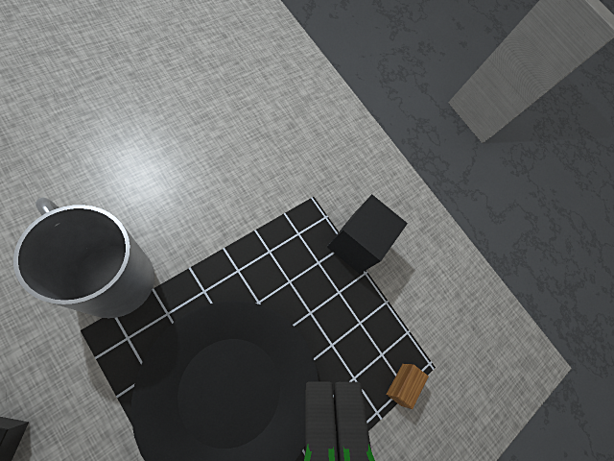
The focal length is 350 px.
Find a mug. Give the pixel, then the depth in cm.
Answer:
(82,261), 36.4 cm

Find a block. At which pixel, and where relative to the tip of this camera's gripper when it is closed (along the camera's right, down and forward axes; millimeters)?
(367, 235), offset (56, -53, 250)

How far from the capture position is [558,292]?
1.477 m

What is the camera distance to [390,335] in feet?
1.361

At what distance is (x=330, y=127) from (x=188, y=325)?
31.8 centimetres

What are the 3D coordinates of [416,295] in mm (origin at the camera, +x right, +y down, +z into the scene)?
(138, 81, 440)

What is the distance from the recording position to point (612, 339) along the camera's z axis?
1.459 metres

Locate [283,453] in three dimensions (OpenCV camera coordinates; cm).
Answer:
(-2.3, 21.6, 33.9)

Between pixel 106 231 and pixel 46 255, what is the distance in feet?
0.167

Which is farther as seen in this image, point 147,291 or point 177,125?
point 177,125

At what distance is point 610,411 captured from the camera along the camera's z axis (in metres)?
1.349

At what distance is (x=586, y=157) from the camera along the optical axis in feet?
5.861

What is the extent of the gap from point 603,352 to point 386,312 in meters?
1.554

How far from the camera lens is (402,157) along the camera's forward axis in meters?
0.505

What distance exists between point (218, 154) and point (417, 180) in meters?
0.276

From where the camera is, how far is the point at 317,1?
1.723 metres

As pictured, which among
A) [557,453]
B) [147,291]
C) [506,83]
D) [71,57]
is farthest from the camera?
[506,83]

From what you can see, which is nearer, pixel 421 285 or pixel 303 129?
pixel 421 285

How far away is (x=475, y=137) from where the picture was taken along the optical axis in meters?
1.659
